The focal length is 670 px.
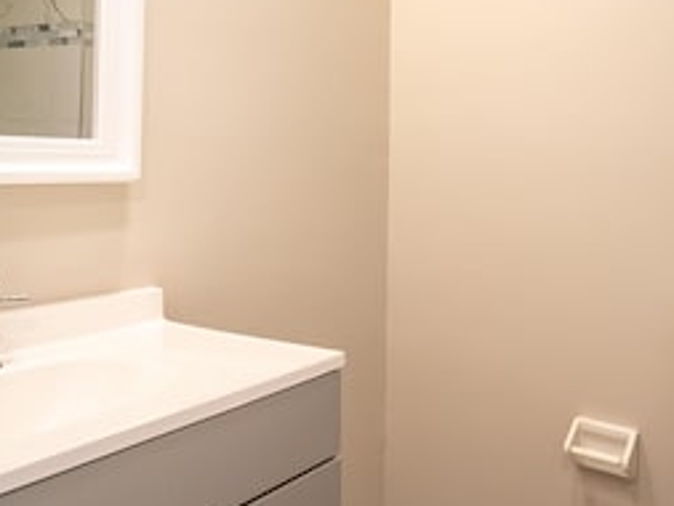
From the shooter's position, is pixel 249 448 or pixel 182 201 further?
pixel 182 201

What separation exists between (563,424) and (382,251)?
0.68m

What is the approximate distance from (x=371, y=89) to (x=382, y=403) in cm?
89

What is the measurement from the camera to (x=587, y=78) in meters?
1.50

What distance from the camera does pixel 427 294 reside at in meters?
1.87

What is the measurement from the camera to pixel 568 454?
161cm

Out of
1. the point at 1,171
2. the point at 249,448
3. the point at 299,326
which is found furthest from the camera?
the point at 299,326

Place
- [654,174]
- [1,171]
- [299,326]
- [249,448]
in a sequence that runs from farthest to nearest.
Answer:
[299,326] > [654,174] > [1,171] > [249,448]

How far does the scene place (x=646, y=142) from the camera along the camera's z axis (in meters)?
1.42

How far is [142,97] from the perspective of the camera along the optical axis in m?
1.34

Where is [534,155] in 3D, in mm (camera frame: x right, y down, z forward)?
(505, -247, 1610)

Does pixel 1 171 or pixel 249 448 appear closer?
pixel 249 448

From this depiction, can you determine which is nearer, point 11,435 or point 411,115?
point 11,435

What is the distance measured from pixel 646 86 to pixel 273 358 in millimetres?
1009

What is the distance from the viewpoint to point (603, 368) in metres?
1.56

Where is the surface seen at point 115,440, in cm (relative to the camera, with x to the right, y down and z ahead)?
(-23, 21, 86)

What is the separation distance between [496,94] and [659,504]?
1067mm

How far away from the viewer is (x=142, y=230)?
139 centimetres

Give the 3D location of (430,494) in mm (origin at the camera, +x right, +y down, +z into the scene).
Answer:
(282, 662, 1923)

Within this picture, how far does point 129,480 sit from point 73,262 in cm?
54

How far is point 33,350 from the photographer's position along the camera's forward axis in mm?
1252

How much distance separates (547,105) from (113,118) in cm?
96

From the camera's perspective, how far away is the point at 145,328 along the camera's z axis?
135 centimetres
